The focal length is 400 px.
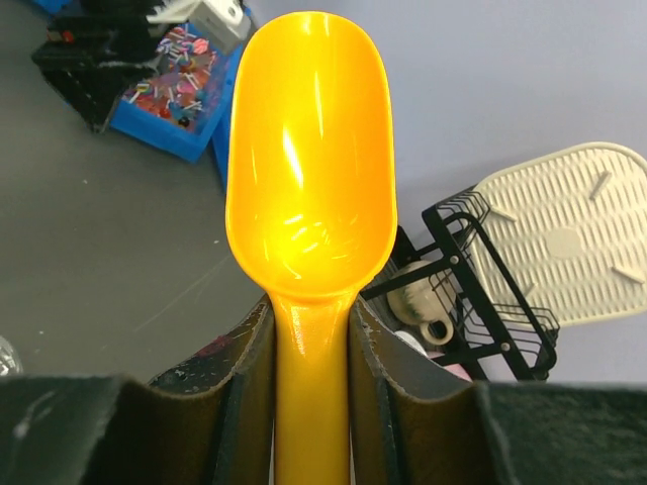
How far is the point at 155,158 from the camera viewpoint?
50.3cm

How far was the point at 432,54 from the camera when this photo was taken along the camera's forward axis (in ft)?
2.004

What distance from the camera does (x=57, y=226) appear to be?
398mm

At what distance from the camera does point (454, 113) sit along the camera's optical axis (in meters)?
0.614

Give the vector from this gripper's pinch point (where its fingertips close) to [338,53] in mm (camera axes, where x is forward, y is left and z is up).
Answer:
(4, -9, 95)

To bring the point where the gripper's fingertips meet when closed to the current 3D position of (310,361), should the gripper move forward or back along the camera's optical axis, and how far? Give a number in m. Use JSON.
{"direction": "back", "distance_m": 0.028}

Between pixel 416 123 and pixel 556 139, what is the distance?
0.212 metres

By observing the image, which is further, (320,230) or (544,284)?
(544,284)

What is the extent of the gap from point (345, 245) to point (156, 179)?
0.425 m

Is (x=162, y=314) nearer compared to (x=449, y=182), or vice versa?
(x=162, y=314)

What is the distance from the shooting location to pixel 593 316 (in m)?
0.451

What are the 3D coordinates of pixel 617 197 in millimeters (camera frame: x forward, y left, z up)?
(419, -315, 52)

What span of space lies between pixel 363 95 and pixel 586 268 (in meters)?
0.411

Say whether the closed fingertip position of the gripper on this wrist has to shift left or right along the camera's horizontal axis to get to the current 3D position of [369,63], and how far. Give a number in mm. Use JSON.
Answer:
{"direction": "right", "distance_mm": 21}

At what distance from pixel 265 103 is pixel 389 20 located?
59.6 centimetres

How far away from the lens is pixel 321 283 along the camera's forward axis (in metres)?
0.127

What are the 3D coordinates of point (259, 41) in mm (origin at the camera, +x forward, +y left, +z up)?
(147, 24, 76)

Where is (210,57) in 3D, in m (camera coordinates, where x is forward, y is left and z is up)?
(0.599, 0.171, 0.288)

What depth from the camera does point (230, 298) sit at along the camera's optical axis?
48.7 cm

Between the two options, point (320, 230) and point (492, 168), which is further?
point (492, 168)

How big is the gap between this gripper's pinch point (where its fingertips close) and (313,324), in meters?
0.026

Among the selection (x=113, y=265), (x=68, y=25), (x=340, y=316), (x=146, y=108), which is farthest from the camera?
(x=146, y=108)

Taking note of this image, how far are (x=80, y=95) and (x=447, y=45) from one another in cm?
50.2

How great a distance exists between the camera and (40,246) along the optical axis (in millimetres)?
382

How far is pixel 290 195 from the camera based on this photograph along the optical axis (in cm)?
14.1

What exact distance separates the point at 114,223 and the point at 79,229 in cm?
3.6

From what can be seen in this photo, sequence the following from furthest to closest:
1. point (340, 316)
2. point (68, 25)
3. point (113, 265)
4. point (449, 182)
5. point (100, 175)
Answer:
point (449, 182)
point (100, 175)
point (113, 265)
point (68, 25)
point (340, 316)
